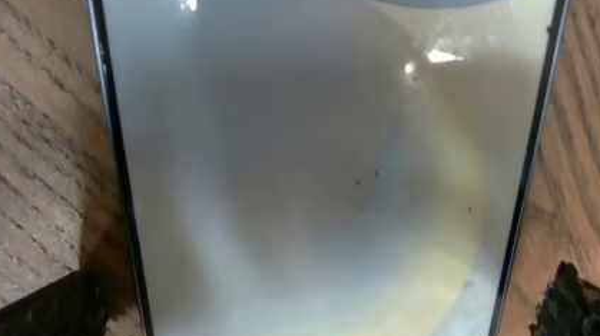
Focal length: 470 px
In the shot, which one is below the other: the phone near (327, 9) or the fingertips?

the fingertips

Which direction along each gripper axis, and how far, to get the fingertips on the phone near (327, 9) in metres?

right by 0.000 meters, up by 0.058 meters, forward by 0.002 meters

